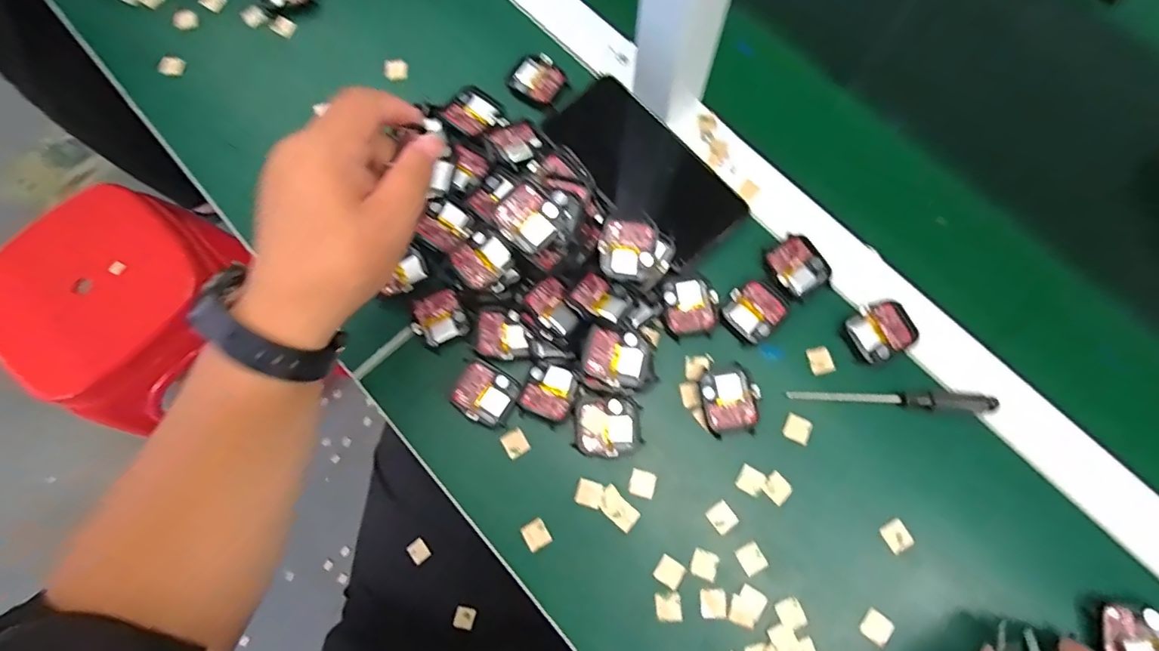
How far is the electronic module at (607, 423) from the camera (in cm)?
36.3
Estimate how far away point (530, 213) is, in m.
0.332
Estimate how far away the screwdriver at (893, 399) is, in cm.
36.1
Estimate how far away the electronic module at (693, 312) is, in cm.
38.3
